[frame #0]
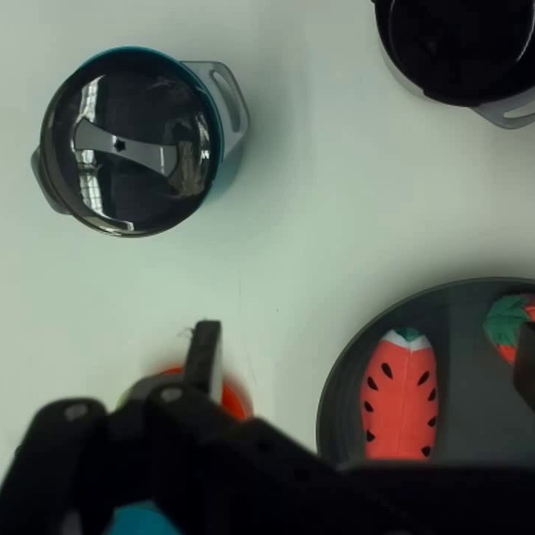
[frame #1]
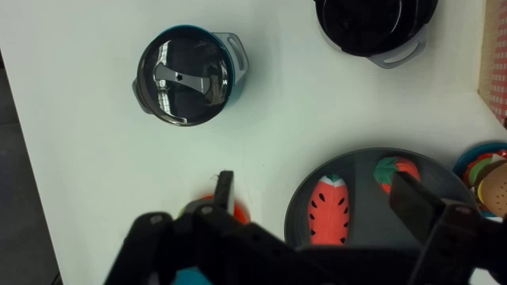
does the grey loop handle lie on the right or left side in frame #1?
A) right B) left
A
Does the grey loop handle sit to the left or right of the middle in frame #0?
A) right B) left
A
